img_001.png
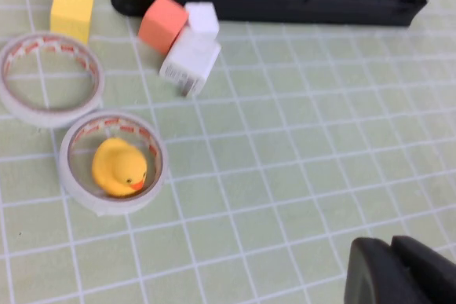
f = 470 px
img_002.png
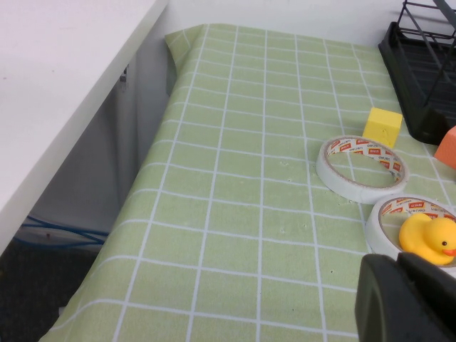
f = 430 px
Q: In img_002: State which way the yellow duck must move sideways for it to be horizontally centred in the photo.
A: left
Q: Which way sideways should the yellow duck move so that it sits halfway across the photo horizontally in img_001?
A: right
